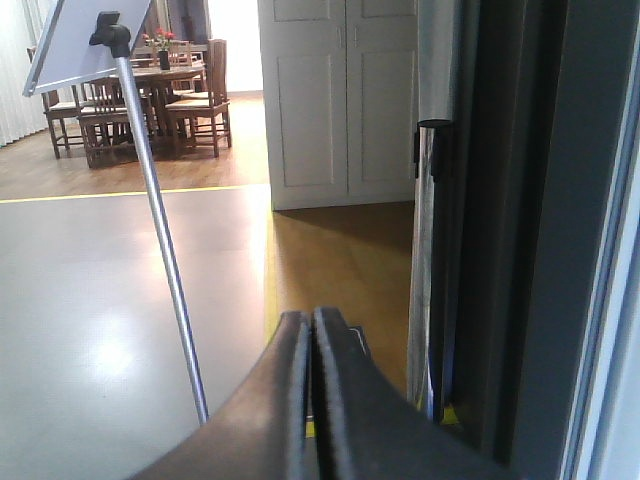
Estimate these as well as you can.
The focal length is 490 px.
Where along the depth axis is pixel (53, 264), counting from the camera? Answer: Roughly 2.53 m
Where along the depth axis is pixel (567, 430), counting from the camera? Answer: Roughly 0.33 m
Where along the depth axis is pixel (151, 290), counting from the camera? Answer: Roughly 2.19 m
Where along the depth axis is pixel (284, 139), counting from the camera? Answer: Roughly 2.89 m
Where along the depth axis is pixel (96, 229), counting from the camera? Answer: Roughly 2.94 m
Where along the depth axis is pixel (64, 266), counting from the camera? Answer: Roughly 2.50 m
